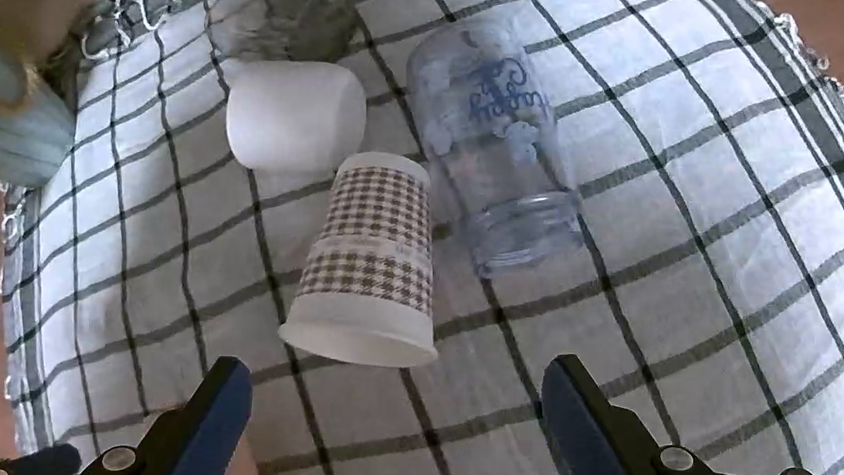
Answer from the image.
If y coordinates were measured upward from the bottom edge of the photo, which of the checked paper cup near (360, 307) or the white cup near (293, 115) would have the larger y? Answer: the white cup
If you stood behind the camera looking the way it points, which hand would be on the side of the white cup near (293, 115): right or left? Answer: left
